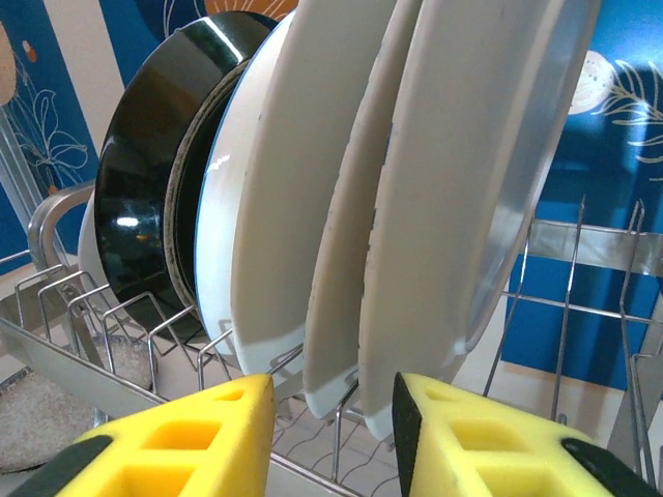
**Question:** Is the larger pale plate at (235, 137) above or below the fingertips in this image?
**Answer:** Above

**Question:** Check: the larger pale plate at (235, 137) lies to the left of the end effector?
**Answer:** Yes

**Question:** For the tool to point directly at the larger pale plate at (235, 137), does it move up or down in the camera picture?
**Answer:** Up

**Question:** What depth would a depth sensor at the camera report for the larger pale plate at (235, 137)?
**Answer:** 13.5 cm

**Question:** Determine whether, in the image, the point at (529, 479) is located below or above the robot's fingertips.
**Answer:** Below

